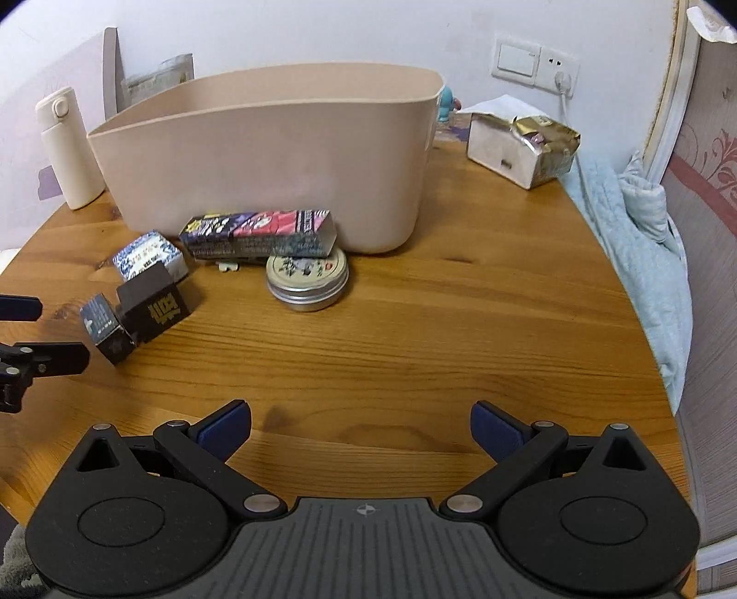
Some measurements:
How far is pixel <200, 167> from me, looking through this camera? Reply in plain English. Answer: The estimated depth of pixel <200, 167> from the camera is 192mm.
What is the depth value of pixel <418, 111>? Reply in plain English. Answer: The z-distance from the camera to pixel <418, 111> is 162mm.
How far does the camera sit from pixel <112, 546>? Reply in plain English. Answer: In this image, the depth of pixel <112, 546> is roughly 36mm.
At what distance from the camera does pixel <502, 64> appear? Reply in plain English. Answer: Judging by eye, pixel <502, 64> is 459mm from the camera.
For the log: distance between pixel <290, 38> and pixel <435, 408>? Reply in plain English. Answer: The actual distance between pixel <290, 38> and pixel <435, 408> is close to 667mm.
Tell me the distance from the viewpoint to pixel <435, 408>. Reply in plain English. Answer: From where the picture was taken, pixel <435, 408> is about 176mm away.
